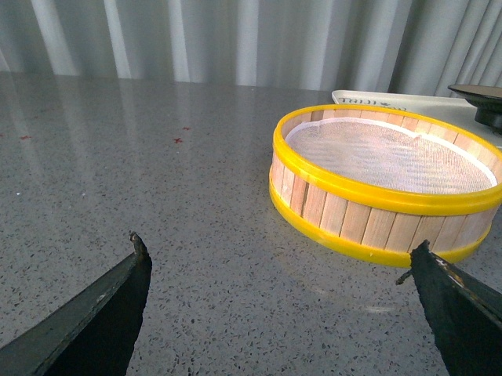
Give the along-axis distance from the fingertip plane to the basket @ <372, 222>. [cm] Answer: About 11 cm along the axis.
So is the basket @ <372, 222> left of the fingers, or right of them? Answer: The basket @ <372, 222>? right.
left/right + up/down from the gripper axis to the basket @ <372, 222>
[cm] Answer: It's 8 cm right and 7 cm down.
